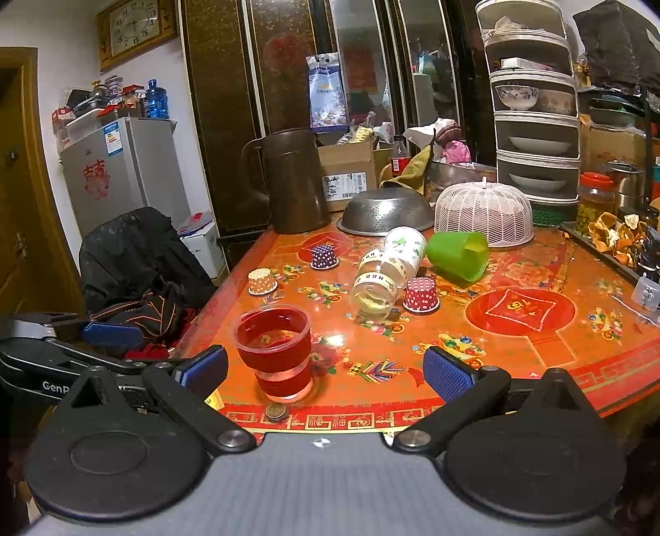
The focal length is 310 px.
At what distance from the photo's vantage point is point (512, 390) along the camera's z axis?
0.077 m

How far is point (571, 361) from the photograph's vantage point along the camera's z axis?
0.244 m

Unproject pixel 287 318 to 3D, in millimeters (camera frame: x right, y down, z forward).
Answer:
(-38, 44, 302)

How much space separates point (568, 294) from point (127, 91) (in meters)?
2.106

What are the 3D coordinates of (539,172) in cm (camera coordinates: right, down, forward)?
(50.4, -24.2, 56.8)

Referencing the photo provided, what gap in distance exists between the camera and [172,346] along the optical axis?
0.982 metres

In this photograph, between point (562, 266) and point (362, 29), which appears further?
point (362, 29)

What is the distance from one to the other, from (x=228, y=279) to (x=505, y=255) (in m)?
0.520

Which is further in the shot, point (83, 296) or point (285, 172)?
point (83, 296)

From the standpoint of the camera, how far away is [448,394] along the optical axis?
0.104 metres

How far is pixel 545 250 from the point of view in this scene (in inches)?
18.90

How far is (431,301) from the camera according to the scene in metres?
0.375

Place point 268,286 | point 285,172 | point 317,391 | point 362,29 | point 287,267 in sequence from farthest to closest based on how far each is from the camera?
point 362,29 > point 285,172 > point 287,267 > point 268,286 > point 317,391

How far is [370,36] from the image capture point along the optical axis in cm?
103.6

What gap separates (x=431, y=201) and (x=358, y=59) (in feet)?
2.617

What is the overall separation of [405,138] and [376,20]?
2.382 ft

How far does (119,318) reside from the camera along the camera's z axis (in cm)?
90.1

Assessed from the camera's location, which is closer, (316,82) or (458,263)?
(458,263)

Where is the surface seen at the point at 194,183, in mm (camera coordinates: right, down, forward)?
(-861, -599, 1821)

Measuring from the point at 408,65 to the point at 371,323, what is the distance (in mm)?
1249

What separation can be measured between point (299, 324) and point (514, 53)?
736mm

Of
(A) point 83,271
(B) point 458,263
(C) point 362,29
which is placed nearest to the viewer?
(B) point 458,263

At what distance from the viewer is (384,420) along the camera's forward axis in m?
0.246
